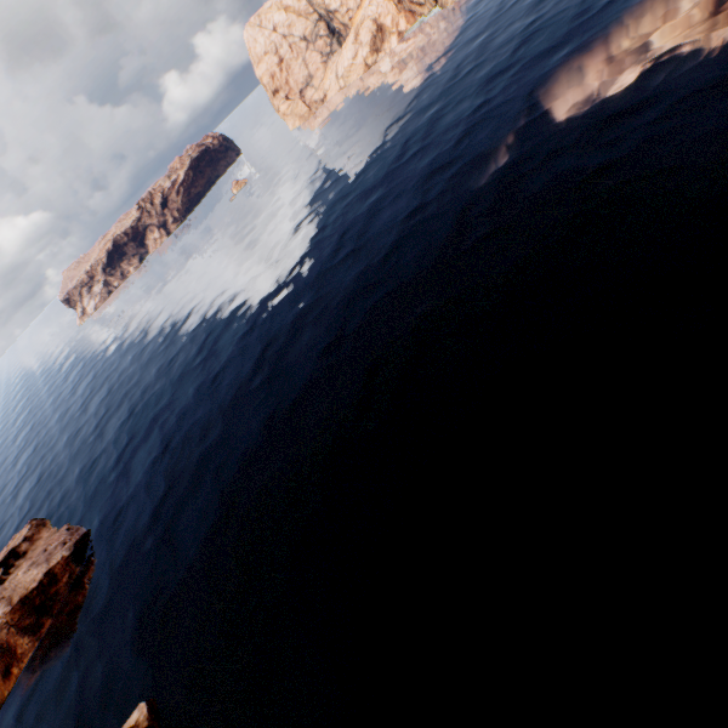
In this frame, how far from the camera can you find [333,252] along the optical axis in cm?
5388

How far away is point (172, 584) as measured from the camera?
1349 inches

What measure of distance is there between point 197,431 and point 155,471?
731 centimetres

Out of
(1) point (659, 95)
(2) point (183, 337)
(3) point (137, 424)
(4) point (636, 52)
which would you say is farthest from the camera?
(2) point (183, 337)

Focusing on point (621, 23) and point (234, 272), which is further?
point (234, 272)

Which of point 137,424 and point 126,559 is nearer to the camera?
point 126,559

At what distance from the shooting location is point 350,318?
4194cm

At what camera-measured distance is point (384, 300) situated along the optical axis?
132ft

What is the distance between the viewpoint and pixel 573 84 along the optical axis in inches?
1668

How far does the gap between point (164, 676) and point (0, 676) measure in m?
26.3

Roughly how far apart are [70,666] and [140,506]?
14.9 meters

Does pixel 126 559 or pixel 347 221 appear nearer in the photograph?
pixel 126 559

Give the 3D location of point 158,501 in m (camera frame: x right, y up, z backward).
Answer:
(-23.27, -15.49, -43.58)

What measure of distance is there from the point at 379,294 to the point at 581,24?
146ft

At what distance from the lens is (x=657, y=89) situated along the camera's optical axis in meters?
34.0

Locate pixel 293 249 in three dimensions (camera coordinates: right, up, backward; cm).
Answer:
(-1183, 1908, -6398)

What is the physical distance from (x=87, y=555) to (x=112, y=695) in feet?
66.5

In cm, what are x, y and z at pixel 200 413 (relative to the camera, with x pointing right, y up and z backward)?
(-2117, -628, -4992)

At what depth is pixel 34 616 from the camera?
4202 cm

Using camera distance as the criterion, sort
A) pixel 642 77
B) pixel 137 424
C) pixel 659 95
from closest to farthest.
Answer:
pixel 659 95, pixel 642 77, pixel 137 424

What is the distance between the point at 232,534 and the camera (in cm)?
3343

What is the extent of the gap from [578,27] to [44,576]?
92.3m

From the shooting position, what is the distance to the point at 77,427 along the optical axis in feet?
258
